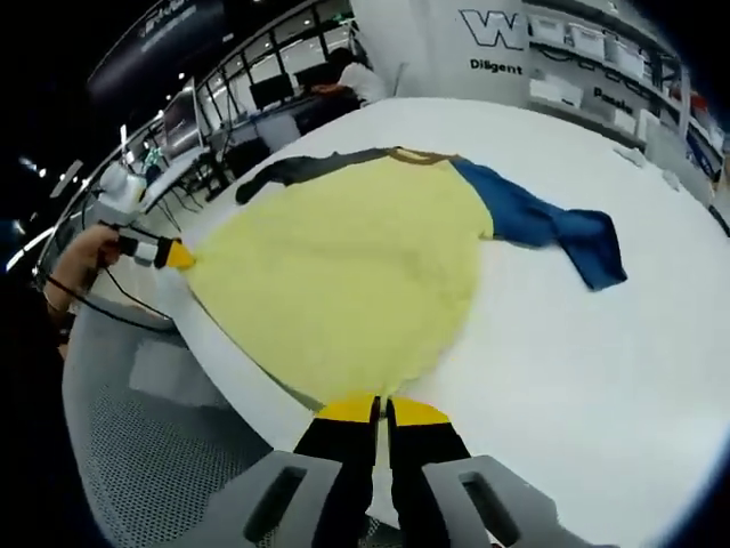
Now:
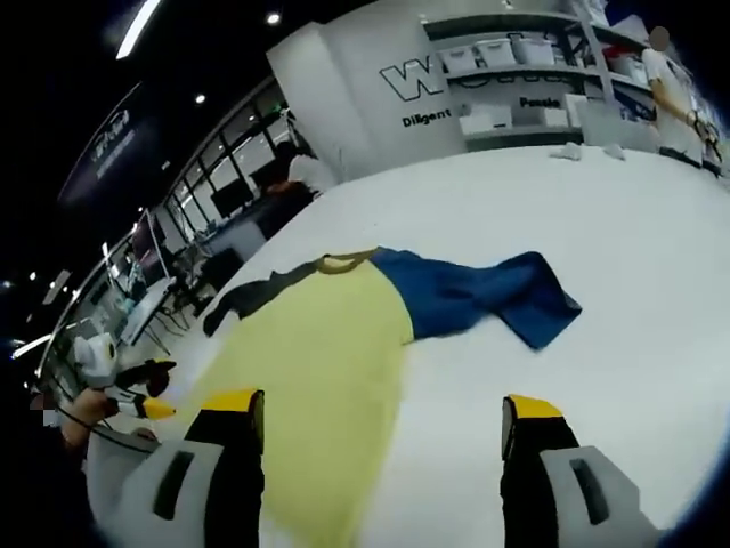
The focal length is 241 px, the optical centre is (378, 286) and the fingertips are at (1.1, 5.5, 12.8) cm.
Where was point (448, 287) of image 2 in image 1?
[530, 206]
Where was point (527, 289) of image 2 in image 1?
[594, 238]
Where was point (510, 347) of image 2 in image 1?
[572, 278]
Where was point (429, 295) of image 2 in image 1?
[510, 206]
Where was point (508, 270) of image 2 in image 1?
[581, 216]
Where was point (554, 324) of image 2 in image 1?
[606, 277]
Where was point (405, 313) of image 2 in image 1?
[486, 214]
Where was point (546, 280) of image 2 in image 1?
[610, 239]
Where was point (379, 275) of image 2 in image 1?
[459, 177]
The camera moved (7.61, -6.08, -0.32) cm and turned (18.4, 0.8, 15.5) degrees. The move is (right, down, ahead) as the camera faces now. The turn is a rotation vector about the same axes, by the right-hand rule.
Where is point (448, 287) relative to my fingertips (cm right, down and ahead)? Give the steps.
In image 1: (530, 206)
Lens distortion: too large to triangulate
Estimated depth ≈ 28.0 cm
Right of the camera ≈ 8.4 cm
Down from the camera ≈ 0.0 cm
Offset = (right, down, depth) − fingertips = (8.4, 0.0, 28.0) − (1.1, 5.5, 12.8) = (7.3, -5.5, 15.2) cm
Between the fingers? no
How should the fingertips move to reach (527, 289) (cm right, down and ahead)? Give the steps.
In image 1: (594, 238)
Lens distortion: too large to triangulate
Estimated depth ≈ 22.2 cm
Right of the camera ≈ 15.9 cm
Down from the camera ≈ 0.3 cm
Offset = (right, down, depth) − fingertips = (15.9, 0.3, 22.2) − (1.1, 5.5, 12.8) = (14.8, -5.2, 9.4) cm
Between the fingers? no
